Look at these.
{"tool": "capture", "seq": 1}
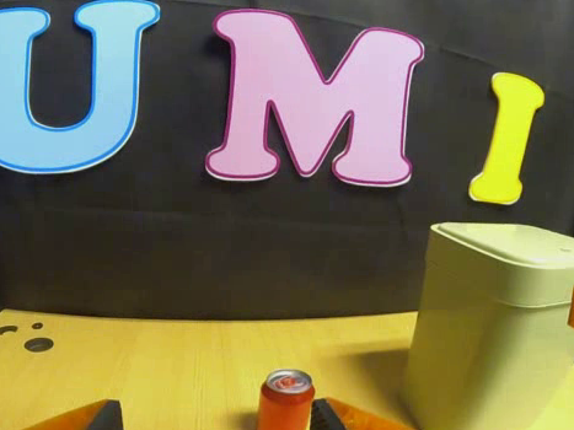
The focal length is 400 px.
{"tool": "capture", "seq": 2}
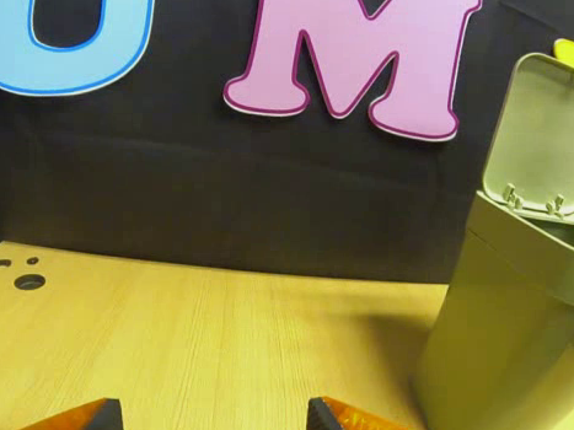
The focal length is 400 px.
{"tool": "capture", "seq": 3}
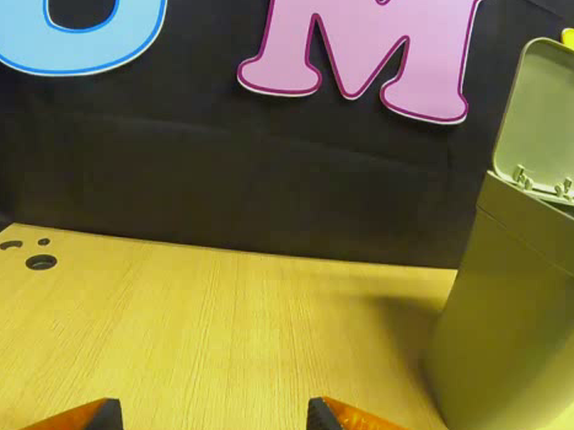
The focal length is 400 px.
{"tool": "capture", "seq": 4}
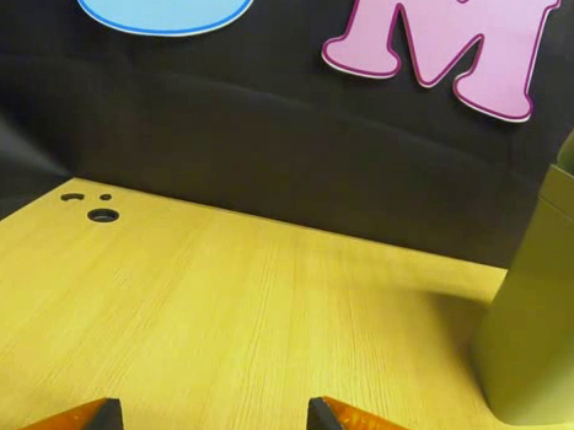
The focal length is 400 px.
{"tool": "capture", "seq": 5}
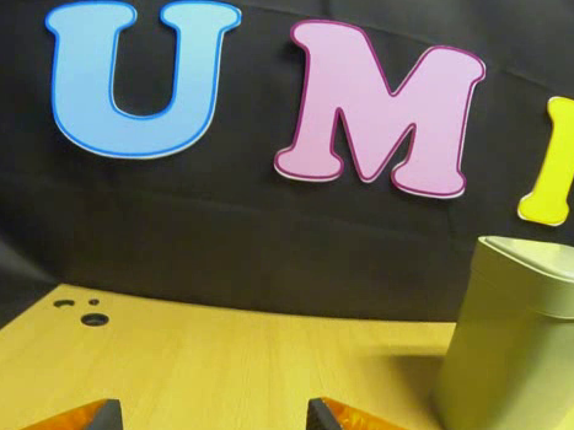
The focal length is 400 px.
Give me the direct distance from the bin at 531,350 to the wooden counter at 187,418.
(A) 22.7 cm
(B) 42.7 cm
(B) 42.7 cm

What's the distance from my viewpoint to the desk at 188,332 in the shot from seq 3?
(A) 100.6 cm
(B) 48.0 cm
(B) 48.0 cm

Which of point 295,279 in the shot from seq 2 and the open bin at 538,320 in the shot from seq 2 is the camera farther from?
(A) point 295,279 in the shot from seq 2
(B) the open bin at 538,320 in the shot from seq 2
(A) point 295,279 in the shot from seq 2

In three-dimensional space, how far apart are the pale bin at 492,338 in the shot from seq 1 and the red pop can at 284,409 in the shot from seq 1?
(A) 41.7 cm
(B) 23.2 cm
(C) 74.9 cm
(B) 23.2 cm

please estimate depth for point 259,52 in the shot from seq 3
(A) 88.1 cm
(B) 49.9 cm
(B) 49.9 cm

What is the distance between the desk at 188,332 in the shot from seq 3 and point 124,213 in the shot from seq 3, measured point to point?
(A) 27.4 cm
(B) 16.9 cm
(A) 27.4 cm

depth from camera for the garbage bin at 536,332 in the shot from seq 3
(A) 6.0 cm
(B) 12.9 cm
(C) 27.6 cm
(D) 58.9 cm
(C) 27.6 cm

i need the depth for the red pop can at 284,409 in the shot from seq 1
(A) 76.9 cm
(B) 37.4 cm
(B) 37.4 cm

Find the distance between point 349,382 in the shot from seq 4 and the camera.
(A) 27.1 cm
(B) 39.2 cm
(B) 39.2 cm

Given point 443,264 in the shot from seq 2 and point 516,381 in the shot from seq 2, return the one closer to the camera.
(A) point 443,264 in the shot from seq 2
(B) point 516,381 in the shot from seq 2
(B) point 516,381 in the shot from seq 2

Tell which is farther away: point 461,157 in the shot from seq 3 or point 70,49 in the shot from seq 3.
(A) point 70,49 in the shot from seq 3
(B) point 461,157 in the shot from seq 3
(B) point 461,157 in the shot from seq 3

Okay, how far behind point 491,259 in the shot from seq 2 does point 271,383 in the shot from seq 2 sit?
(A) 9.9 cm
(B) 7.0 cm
(A) 9.9 cm

